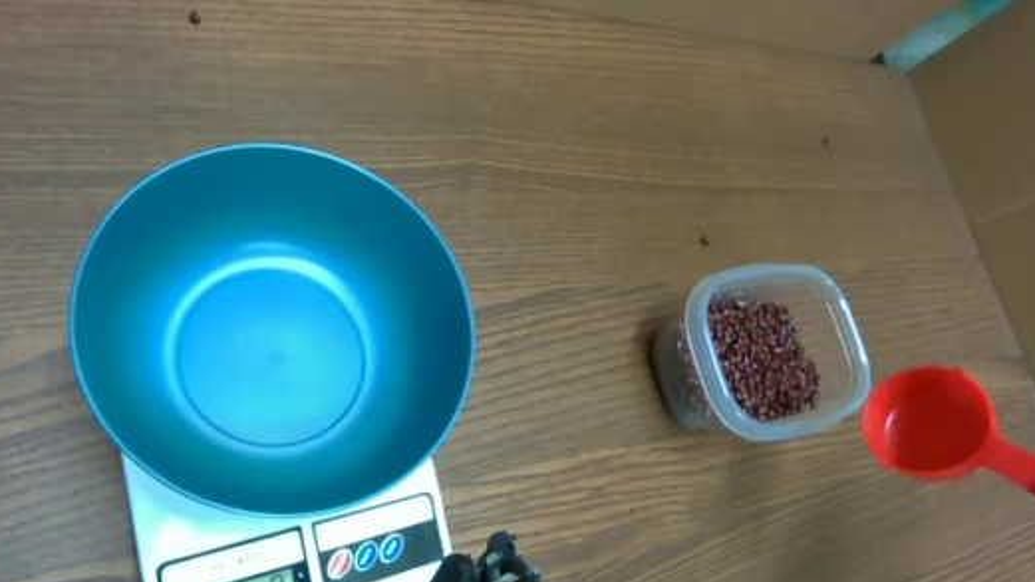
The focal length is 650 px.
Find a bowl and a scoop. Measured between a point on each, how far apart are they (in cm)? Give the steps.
Bowl: at (267, 326), depth ≈ 33.2 cm
Scoop: at (928, 422), depth ≈ 37.6 cm
Offset across the image ≈ 37.6 cm
Depth offset = 37.6 - 33.2 = 4.4 cm
Distance = √(offset across the image² + depth offset²) = √(37.6² + 4.4²) = 37.9 cm
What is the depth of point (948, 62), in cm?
76.8
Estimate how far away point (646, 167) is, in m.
0.55
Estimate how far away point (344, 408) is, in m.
0.34
